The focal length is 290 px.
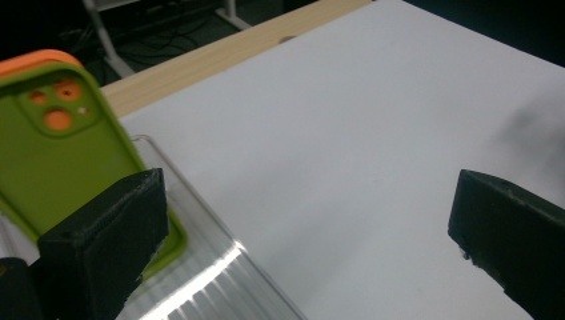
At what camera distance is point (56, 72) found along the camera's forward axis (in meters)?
0.162

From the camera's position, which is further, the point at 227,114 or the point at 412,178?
the point at 227,114

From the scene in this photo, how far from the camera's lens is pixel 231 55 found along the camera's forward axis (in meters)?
0.452

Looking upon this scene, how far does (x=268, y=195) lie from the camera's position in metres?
0.272

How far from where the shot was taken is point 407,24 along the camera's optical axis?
1.651 ft

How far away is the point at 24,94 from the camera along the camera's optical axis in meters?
0.158

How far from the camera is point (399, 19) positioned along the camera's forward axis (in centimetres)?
51.3

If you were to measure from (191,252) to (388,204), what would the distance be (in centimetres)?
18.2

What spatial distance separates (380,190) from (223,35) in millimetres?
1763

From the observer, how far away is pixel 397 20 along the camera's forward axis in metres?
0.508

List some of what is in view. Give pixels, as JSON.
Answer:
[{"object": "clear tray", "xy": [220, 280]}]

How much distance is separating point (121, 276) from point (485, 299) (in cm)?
26.7

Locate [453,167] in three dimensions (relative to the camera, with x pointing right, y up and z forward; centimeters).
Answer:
(18.5, -0.9, 30.7)

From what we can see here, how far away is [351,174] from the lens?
0.293m

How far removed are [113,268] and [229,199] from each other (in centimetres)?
20.6

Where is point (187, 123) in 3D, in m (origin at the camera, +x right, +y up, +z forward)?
(-0.106, 0.040, 0.325)

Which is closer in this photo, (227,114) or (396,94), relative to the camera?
(227,114)

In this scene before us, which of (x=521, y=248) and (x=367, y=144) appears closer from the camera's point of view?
(x=521, y=248)
